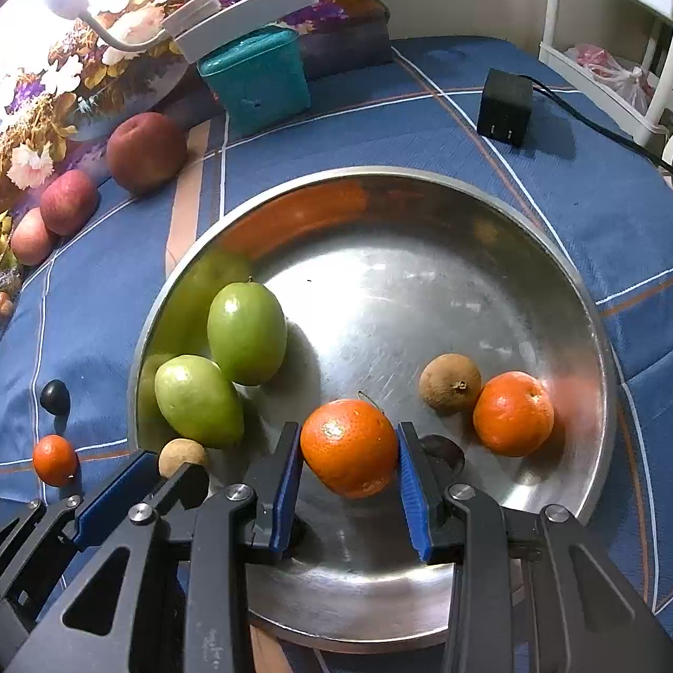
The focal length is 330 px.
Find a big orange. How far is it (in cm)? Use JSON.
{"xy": [347, 442], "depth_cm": 9.7}
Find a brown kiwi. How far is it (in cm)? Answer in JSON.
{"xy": [451, 382], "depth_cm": 12.3}
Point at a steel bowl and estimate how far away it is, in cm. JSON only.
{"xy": [389, 269], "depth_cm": 16.7}
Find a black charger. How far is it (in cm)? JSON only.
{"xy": [506, 94], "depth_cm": 15.1}
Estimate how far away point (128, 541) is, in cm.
5.4
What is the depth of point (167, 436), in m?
0.145
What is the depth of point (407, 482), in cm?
9.2
